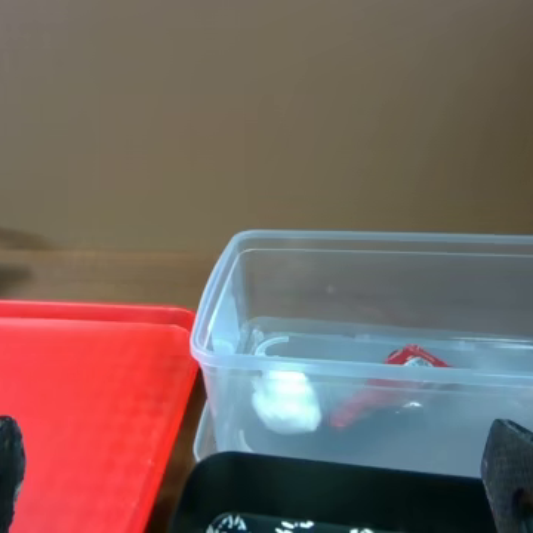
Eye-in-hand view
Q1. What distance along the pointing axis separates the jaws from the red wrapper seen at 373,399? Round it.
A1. 14 cm

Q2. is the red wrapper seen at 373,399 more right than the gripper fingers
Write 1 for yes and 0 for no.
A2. 1

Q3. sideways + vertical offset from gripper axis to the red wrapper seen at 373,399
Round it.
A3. right: 6 cm, then down: 10 cm

